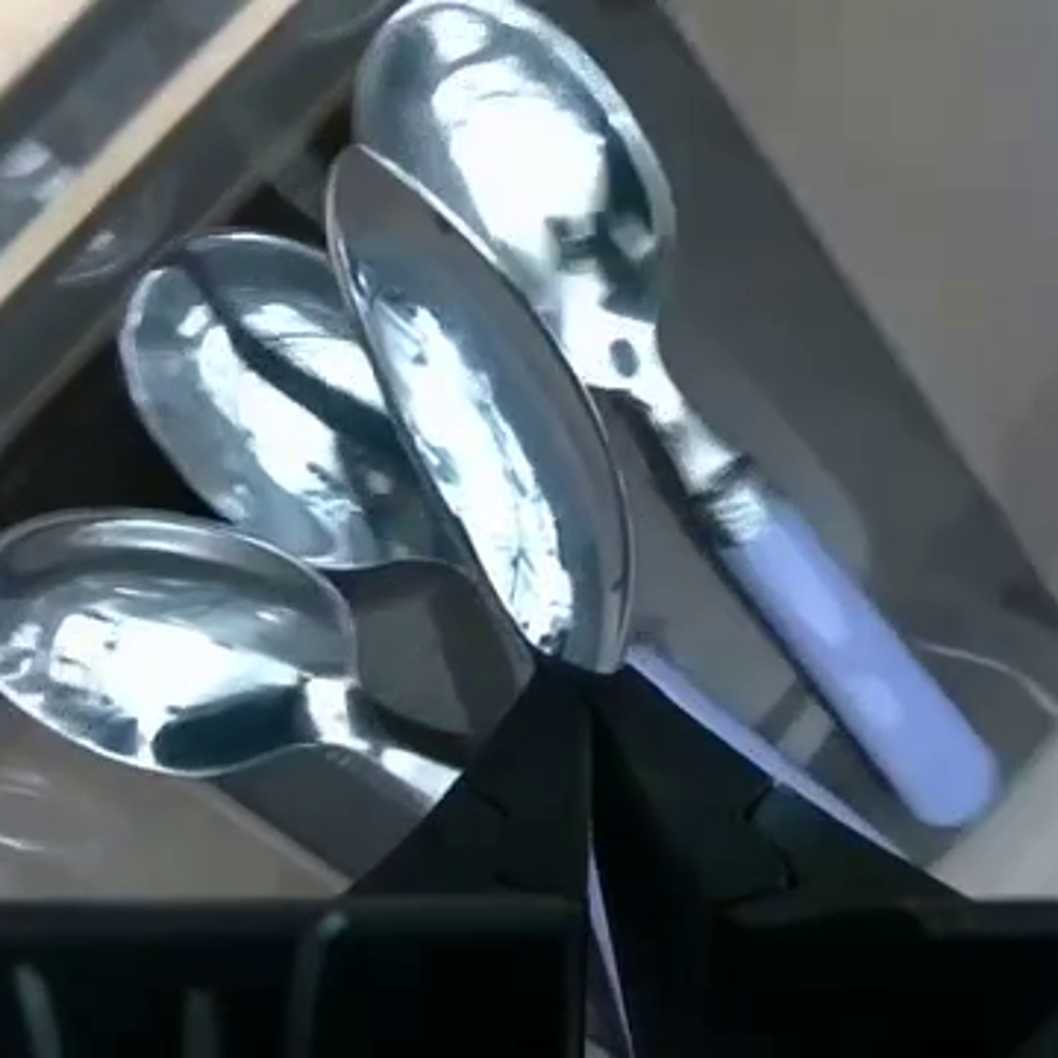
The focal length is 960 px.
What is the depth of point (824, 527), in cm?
15.9
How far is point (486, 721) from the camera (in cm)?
14.3
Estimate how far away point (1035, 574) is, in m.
0.183
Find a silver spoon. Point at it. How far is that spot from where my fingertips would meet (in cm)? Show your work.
Where the fingertips would meet: pixel (599, 696), depth ≈ 10.9 cm
Silver spoon: pixel (468, 442), depth ≈ 9.0 cm
Forward = object depth − fingertip depth = 9.0 − 10.9 = -1.9 cm
Right of the fingertips ≈ -1.4 cm
Down from the fingertips ≈ -2.7 cm
Total distance = √(forward² + right² + down²) = √((-1.9)² + (-1.4)² + (-2.7)²) = 3.6 cm
